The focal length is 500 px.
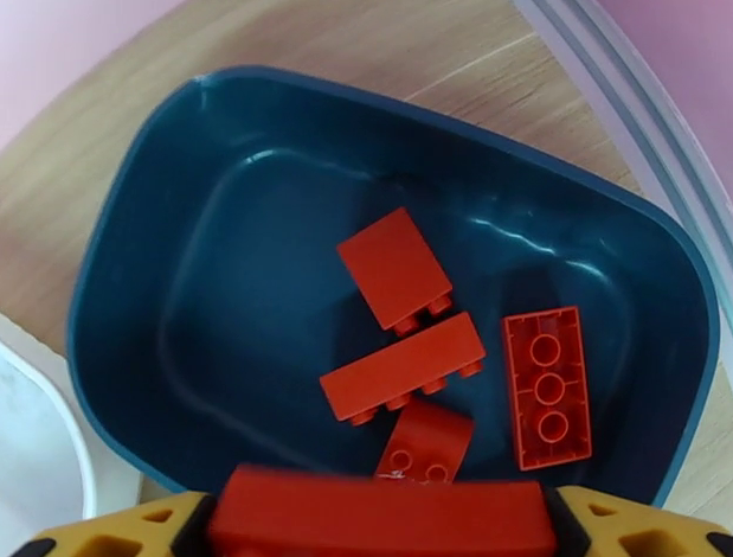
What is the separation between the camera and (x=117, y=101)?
0.267m

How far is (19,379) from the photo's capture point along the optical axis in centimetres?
25.5

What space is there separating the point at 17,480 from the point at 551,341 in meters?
0.337

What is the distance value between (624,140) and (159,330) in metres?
0.268

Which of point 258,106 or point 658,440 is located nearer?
point 658,440

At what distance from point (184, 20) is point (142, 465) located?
0.838 feet

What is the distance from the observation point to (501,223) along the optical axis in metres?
0.217

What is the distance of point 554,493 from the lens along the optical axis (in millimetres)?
84

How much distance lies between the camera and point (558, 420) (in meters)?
0.188

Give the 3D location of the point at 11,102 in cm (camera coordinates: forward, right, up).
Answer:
(25.5, -24.4, 12.0)

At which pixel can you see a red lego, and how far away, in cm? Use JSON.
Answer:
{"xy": [381, 536], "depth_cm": 7.3}

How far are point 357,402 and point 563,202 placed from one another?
11.0 centimetres

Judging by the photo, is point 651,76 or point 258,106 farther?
point 651,76

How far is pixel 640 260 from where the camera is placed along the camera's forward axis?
0.180 metres

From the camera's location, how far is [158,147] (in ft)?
0.633

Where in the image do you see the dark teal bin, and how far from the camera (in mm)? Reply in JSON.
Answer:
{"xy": [109, 292], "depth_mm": 197}

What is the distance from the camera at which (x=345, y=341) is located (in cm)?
22.6

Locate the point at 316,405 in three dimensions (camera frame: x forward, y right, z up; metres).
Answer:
(0.224, -0.023, -0.058)

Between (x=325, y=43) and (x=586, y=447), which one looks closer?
(x=586, y=447)
